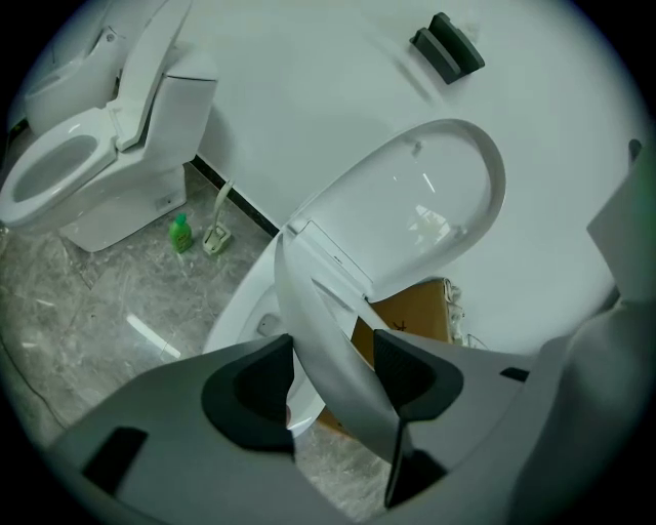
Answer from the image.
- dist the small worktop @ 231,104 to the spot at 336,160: no small worktop in this image
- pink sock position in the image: not in the image
